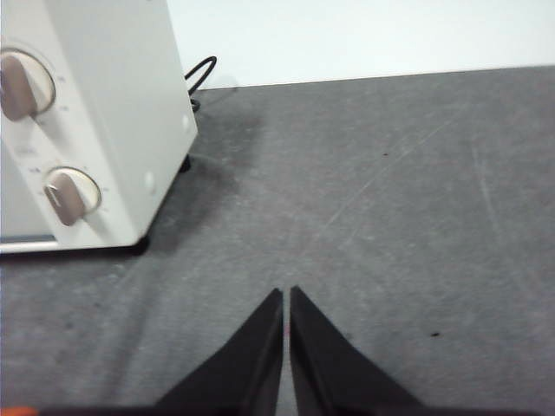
Depth to the surface at <3, 198>, please.

0.281 metres

depth of the surface at <229, 201>

0.390 metres

For this image, determine the depth of the surface at <82, 384>.

0.236 metres

Please compare the surface at <62, 16> and the surface at <282, 16> and say which is nearer to the camera.

the surface at <62, 16>

Find the distance between the surface at <456, 238> and the camera.

0.314 metres

Report the depth value at the surface at <103, 120>.

0.256 metres

